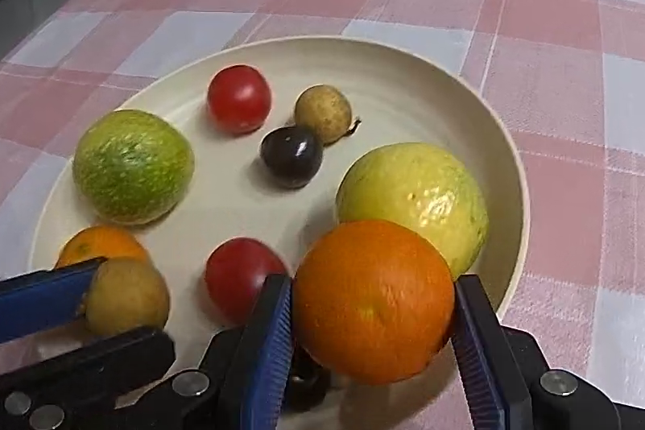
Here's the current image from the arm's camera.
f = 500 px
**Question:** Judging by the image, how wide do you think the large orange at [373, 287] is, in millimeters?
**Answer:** 37 mm.

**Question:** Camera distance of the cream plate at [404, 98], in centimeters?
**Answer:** 22.3 cm.

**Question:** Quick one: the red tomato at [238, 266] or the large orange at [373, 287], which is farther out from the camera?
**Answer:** The red tomato.

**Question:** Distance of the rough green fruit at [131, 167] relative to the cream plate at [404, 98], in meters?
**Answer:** 0.122 m.

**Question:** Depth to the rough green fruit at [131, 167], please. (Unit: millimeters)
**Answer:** 172 mm.

